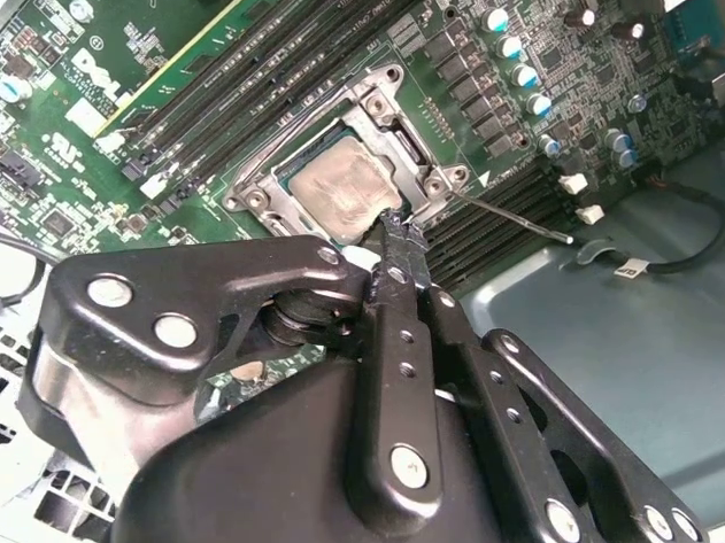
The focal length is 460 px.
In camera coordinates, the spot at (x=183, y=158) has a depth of twenty centimetres.
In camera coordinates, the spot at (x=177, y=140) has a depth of twenty centimetres.
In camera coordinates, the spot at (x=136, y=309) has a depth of seven centimetres.
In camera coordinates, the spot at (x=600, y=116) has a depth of twenty-one centimetres.
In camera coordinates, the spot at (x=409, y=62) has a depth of nineteen centimetres.
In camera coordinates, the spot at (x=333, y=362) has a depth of nine centimetres.
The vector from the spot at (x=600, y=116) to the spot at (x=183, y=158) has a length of nineteen centimetres.
